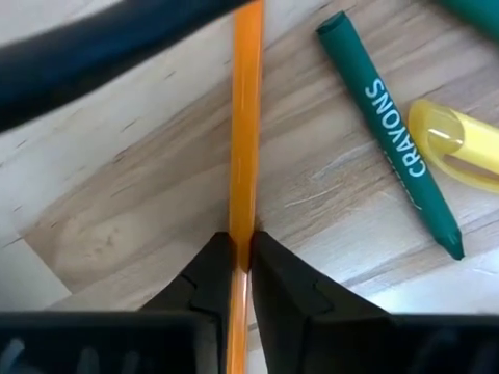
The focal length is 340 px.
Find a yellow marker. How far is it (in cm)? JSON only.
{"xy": [449, 134], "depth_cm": 8.9}
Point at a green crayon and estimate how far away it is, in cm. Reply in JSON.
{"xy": [338, 35], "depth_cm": 8.3}
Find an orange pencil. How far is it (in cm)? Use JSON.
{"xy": [247, 48], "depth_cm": 8.5}
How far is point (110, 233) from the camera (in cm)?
10.6
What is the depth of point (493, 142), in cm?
9.0
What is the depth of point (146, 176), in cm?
9.9
